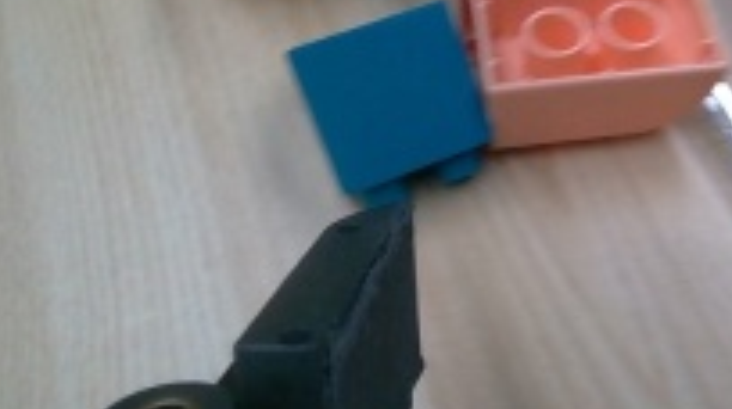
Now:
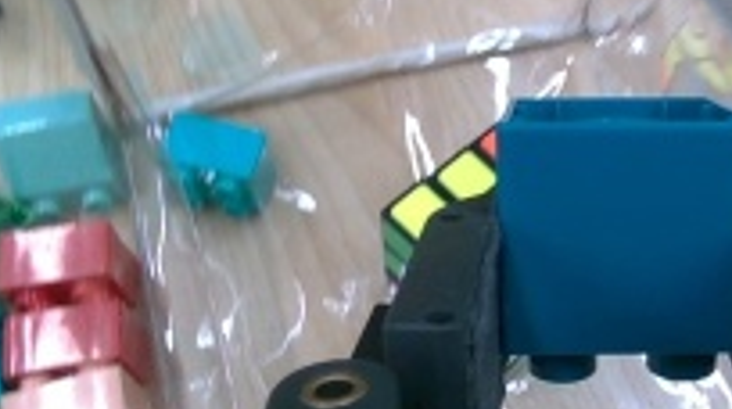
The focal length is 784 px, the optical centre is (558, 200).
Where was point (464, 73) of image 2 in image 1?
out of view
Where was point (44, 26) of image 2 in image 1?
out of view
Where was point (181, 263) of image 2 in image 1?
out of view
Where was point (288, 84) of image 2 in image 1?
out of view
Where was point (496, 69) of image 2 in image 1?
out of view
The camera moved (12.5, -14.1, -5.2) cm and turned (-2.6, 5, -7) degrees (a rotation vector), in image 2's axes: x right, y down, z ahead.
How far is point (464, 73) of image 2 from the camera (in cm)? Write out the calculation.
Same point in image 1: out of view, so can't triangulate
Estimated depth ≈ 33.6 cm
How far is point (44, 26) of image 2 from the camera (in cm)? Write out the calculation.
Same point in image 1: out of view, so can't triangulate
Estimated depth ≈ 31.2 cm
